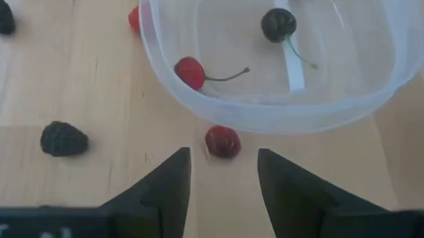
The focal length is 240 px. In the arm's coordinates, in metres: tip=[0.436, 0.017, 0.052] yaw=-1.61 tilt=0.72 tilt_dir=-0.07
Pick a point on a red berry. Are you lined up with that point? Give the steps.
Red berry: pixel (222, 141)
Spot straight below the gripper: (217, 181)
Offset right in the image ≈ 0.003 m
Offset up in the image ≈ 0.023 m
Image right, in the arm's axes = (cos(yaw), sin(yaw)) = (cos(-1.61), sin(-1.61)) = (-0.039, -0.999)
Image up, in the arm's axes = (-sin(yaw), cos(yaw)) = (0.999, -0.039)
Move = offset right × image right + offset up × image up = 0.003 × (-0.039, -0.999) + 0.023 × (0.999, -0.039) = (0.023, -0.004) m
Target = tip + move = (0.436, 0.017) + (0.023, -0.004) = (0.459, 0.013) m
Length of the move = √(0.023² + (-0.004)²) = 0.023 m
Lined up (within 0.02 m)? 0.023 ≥ 0.02, so no
